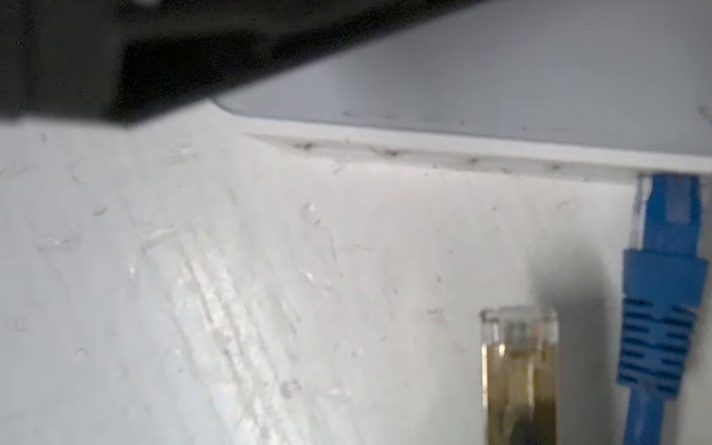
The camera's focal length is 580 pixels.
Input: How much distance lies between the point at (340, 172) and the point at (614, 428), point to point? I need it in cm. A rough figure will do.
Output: 7 cm.
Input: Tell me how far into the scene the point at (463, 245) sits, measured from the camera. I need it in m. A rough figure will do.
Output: 0.11 m.
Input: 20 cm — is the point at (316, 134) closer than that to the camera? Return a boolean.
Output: True
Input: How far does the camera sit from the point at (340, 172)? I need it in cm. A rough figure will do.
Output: 12 cm.
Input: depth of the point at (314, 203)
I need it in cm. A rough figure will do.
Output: 12 cm.
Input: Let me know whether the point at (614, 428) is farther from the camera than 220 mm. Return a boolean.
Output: False
